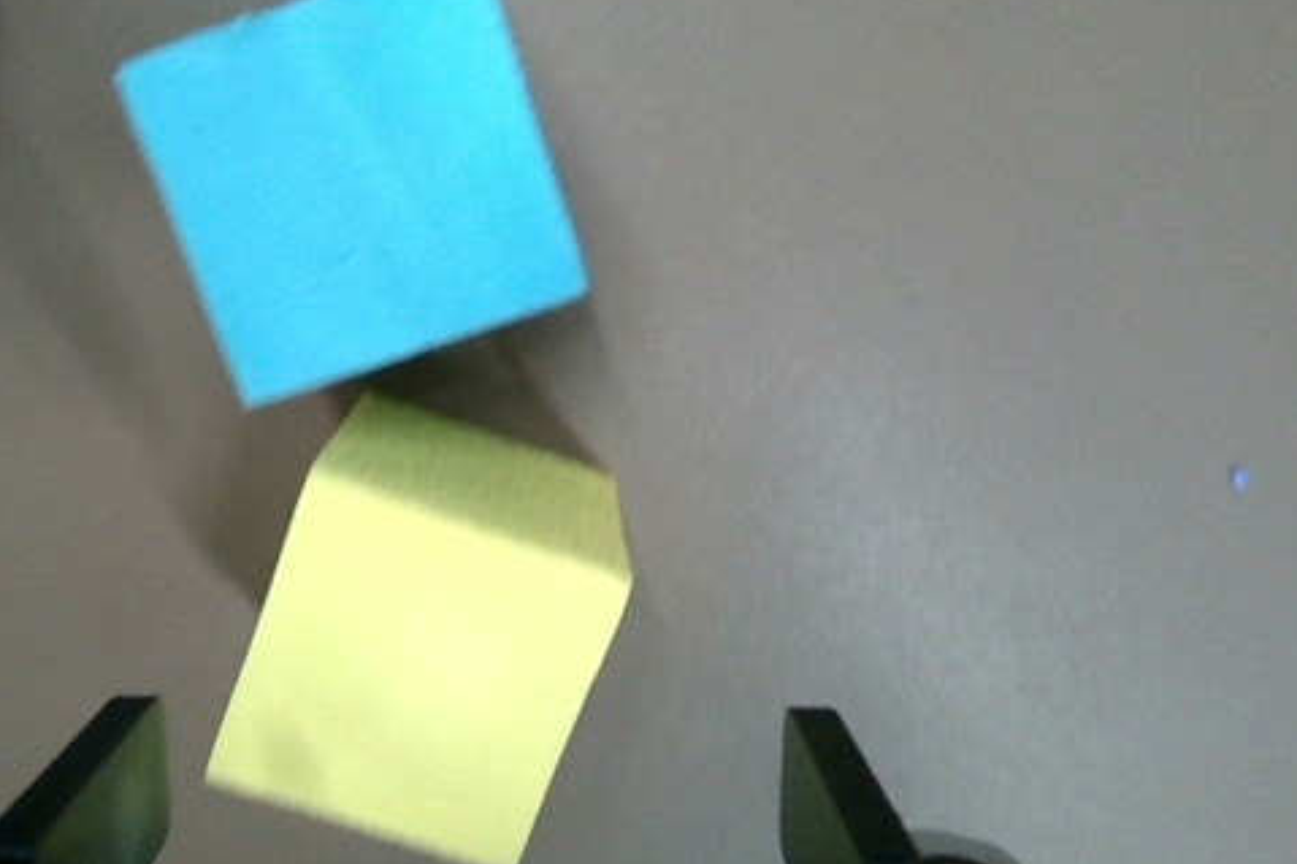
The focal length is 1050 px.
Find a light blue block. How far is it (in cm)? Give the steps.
Location: (345, 147)
Edge pixels: (180, 242), (531, 114)
Apparent span = sqrt((531 - 180)**2 + (242 - 114)**2) = 374 px
Physical span ~ 6.0 cm
Distance = focal length * physical span / apparent span = 1050 * 6.0 / 374 = 16.8 cm
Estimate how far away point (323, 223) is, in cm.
16.8
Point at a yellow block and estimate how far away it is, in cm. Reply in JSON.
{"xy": [453, 580], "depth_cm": 17.9}
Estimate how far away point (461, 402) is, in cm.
23.6
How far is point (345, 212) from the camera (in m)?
0.168
